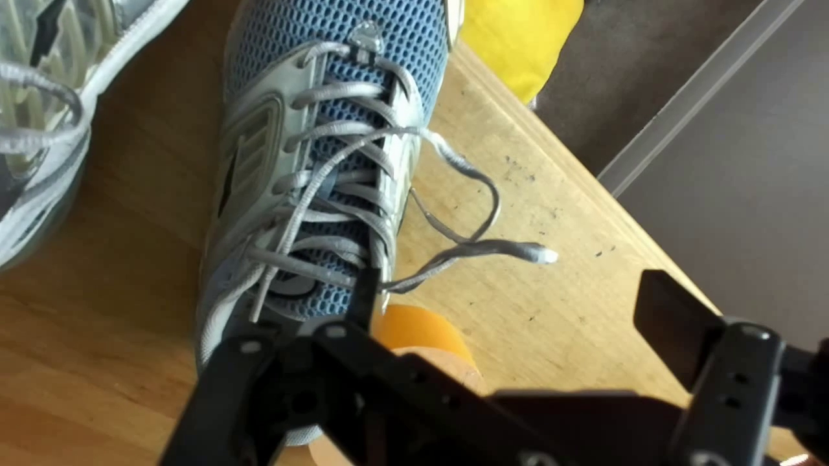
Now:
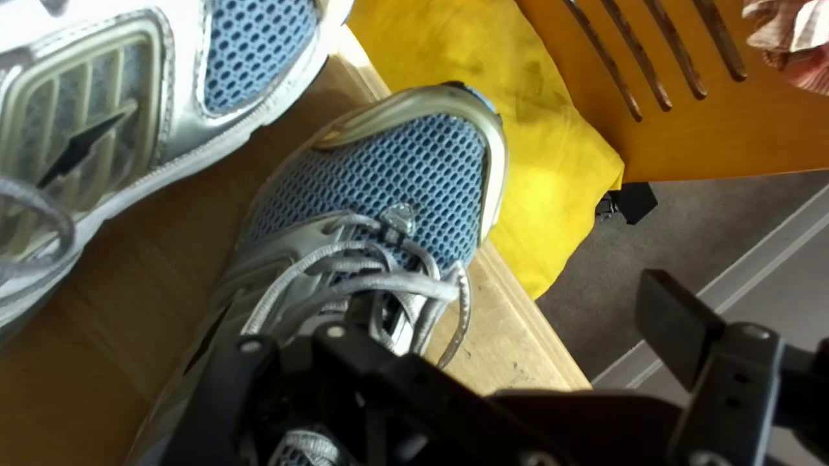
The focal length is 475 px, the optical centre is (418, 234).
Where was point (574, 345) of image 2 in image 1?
[581, 140]
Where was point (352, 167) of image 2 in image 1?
out of view
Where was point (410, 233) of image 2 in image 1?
[380, 50]
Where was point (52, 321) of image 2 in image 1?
[91, 199]
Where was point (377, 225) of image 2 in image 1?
[346, 49]
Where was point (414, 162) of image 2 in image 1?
out of view
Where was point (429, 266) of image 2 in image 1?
[404, 79]
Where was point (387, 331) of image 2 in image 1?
[377, 145]
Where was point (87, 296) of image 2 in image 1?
[111, 172]
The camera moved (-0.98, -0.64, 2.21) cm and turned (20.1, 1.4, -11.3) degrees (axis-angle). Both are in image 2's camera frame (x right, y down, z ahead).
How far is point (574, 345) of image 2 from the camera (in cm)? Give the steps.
In image 1: (581, 140)
Lens distortion: small
With the camera's turn undone = (581, 140) rotated by (-20.1, -1.4, 11.3) degrees = (567, 340)
Shift in x = 567 - 574 = -7 px, too small to triangulate
Estimated depth: about 112.8 cm
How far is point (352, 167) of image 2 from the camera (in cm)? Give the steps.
In image 1: out of view, so can't triangulate
Estimated depth: about 19.3 cm
